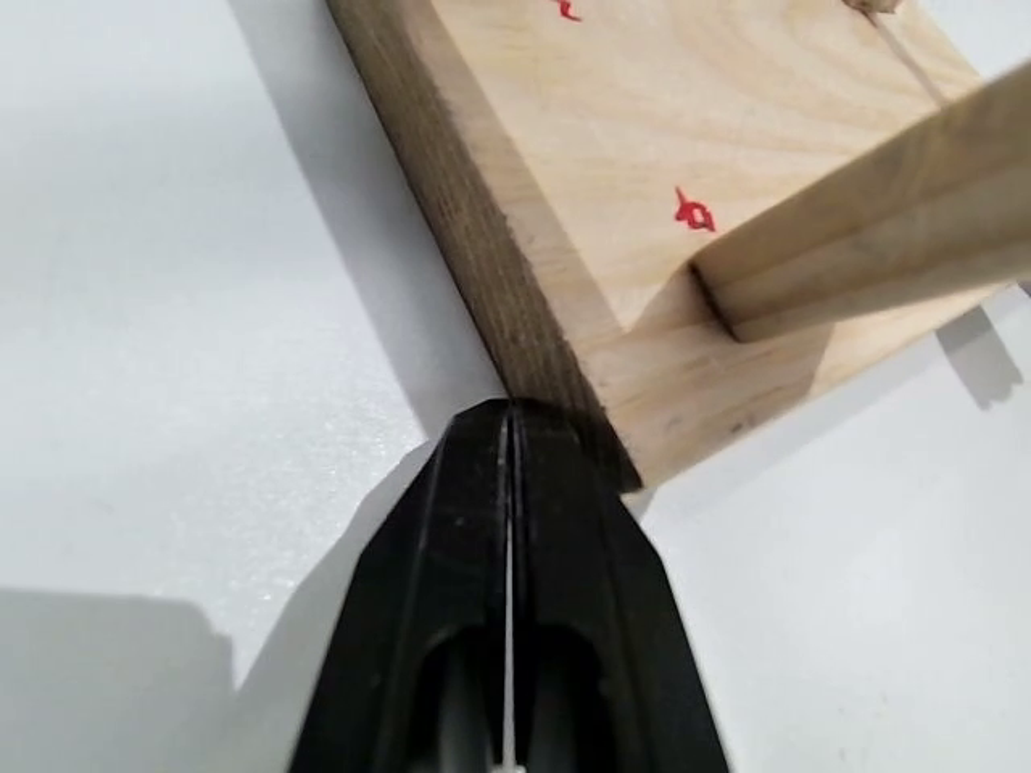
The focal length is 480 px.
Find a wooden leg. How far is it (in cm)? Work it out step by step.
Location: (925, 218)
Endpoints: (858, 160), (932, 296)
Apparent size = sqrt((932 - 858)^2 + (296 - 160)^2) = 155 px
Physical size ≈ 2.2 cm
Distance from the camera = focal length * physical size / apparent size = 480 * 2.2 / 155 = 6.8 cm
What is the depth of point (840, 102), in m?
0.141
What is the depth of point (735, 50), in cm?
13.1
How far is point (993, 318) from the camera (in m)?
0.194
